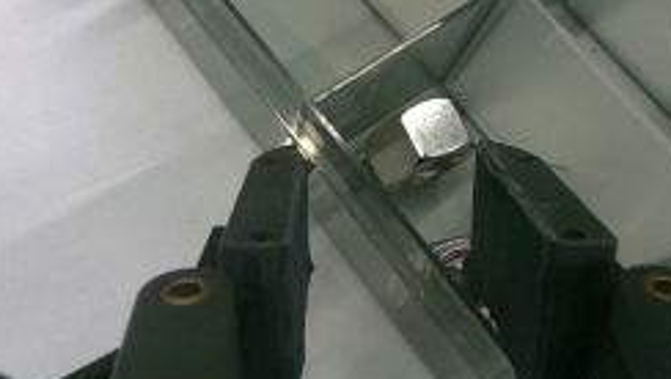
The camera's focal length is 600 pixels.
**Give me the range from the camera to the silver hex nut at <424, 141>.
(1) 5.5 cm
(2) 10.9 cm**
(2)

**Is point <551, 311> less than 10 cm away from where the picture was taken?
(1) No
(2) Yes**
(2)

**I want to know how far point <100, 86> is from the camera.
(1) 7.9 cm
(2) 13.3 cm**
(2)

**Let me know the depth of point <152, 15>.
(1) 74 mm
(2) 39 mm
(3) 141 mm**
(3)

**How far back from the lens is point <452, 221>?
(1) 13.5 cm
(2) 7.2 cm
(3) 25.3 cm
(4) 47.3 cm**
(1)

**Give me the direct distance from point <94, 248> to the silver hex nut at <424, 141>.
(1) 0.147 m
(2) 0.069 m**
(2)

